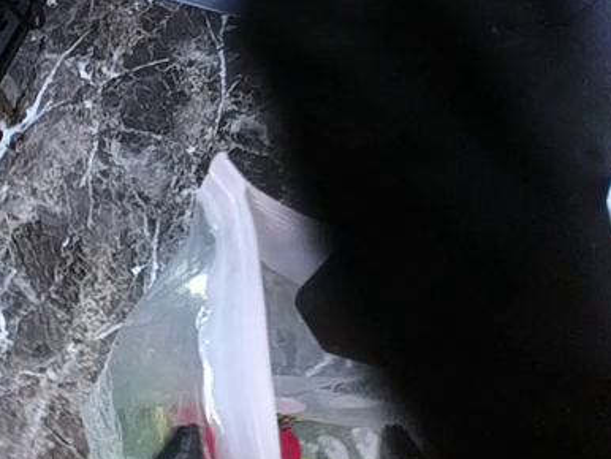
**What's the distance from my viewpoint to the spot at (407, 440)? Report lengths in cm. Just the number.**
8.8

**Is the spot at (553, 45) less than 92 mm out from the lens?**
Yes.

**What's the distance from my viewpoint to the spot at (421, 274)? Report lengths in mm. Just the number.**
97

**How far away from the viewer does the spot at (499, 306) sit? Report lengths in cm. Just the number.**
8.5

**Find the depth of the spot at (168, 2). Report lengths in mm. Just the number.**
541

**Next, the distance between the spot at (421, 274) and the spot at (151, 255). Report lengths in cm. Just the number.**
35.7

